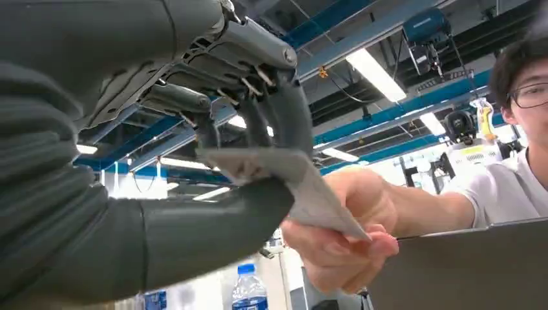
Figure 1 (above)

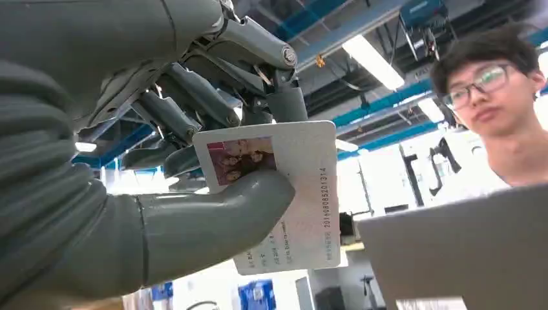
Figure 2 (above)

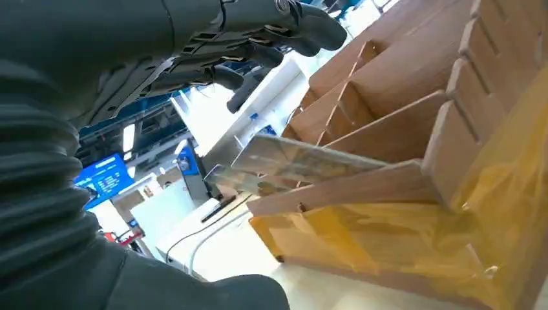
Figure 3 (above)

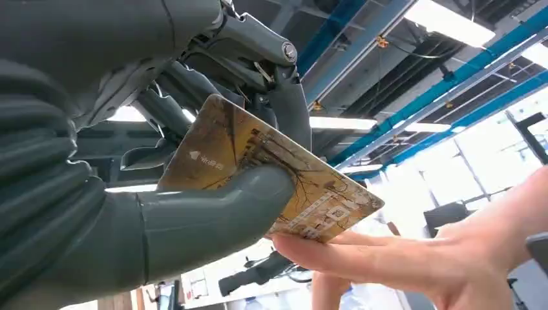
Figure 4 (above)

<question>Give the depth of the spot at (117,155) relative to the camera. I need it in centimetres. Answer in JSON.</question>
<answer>{"value_cm": 335.7}</answer>
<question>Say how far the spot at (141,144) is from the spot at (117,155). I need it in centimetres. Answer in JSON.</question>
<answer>{"value_cm": 32.0}</answer>
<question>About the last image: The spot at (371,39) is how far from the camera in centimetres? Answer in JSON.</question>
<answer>{"value_cm": 219.7}</answer>
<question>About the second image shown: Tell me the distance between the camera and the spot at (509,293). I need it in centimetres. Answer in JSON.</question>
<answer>{"value_cm": 23.8}</answer>
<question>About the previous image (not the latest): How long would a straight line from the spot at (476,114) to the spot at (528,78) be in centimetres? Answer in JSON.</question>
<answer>{"value_cm": 5.6}</answer>
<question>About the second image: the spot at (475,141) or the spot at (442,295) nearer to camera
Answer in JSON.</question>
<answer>{"value": "spot at (442,295)"}</answer>
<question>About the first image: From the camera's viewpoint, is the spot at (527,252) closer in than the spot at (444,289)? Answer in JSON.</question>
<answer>{"value": true}</answer>
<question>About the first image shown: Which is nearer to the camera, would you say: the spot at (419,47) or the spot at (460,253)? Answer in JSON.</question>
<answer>{"value": "spot at (460,253)"}</answer>
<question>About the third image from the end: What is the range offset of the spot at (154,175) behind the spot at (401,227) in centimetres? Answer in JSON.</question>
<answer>{"value_cm": 402.4}</answer>
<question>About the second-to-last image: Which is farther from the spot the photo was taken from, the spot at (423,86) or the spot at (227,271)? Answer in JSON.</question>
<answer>{"value": "spot at (227,271)"}</answer>
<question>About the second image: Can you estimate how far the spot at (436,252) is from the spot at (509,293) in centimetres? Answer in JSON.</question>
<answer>{"value_cm": 6.1}</answer>
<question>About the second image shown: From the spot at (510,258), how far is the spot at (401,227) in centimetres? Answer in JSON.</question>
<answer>{"value_cm": 8.9}</answer>
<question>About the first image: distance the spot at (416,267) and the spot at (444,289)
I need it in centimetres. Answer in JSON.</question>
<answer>{"value_cm": 2.8}</answer>
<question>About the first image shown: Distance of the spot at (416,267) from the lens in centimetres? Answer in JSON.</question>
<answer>{"value_cm": 26.9}</answer>
